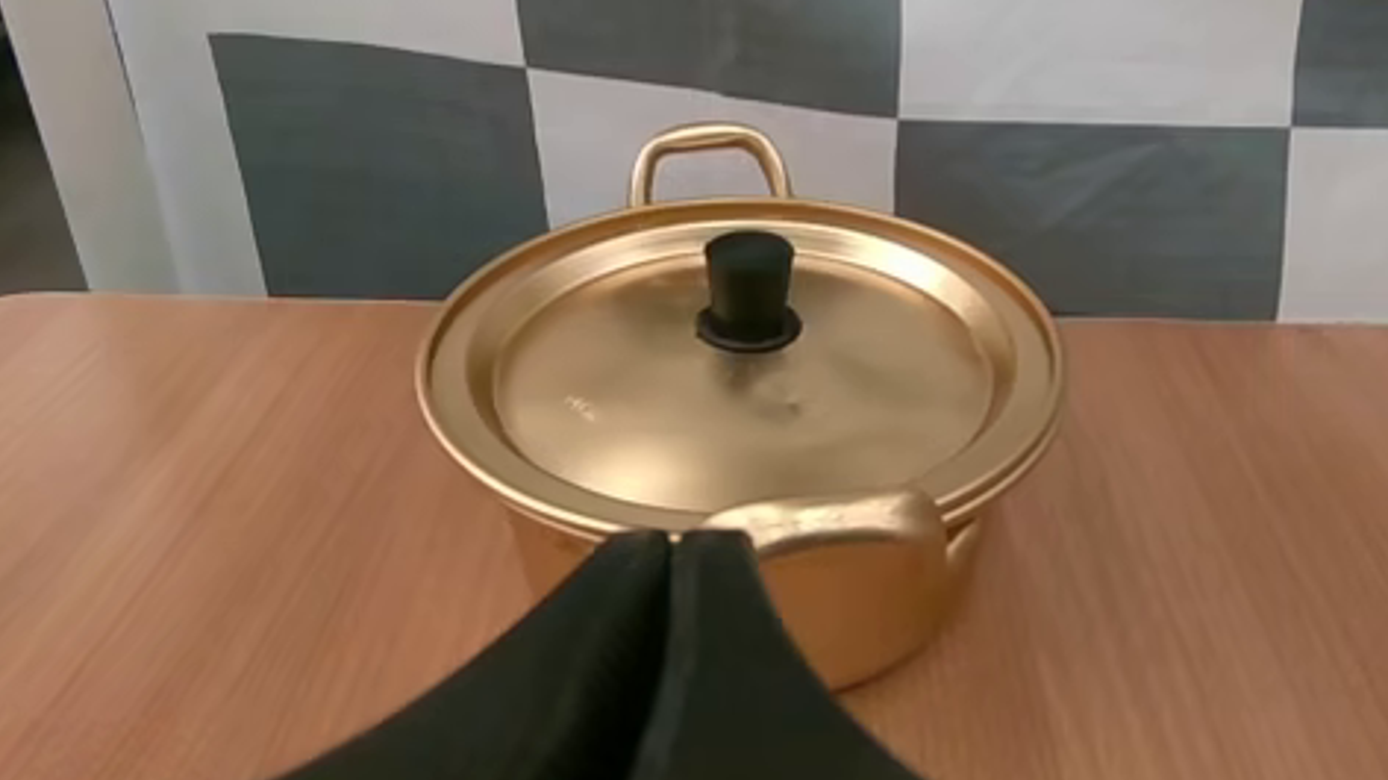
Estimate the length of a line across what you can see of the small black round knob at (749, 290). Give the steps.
Real size ≈ 3.3 cm
Edge pixels: (749, 231), (749, 351)
Size in pixels = 351 - 231 = 120 px
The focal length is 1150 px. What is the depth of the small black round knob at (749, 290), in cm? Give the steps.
Distance = focal length × real size / size in pixels = 1150 × 3.3 / 120 = 31.6 cm
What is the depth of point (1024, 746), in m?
0.279
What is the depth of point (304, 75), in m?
0.502
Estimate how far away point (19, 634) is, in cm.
30.9
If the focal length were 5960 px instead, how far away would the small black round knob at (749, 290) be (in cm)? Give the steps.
Distance = focal length × real size / size in pixels = 5960 × 3.3 / 120 = 163.9 cm
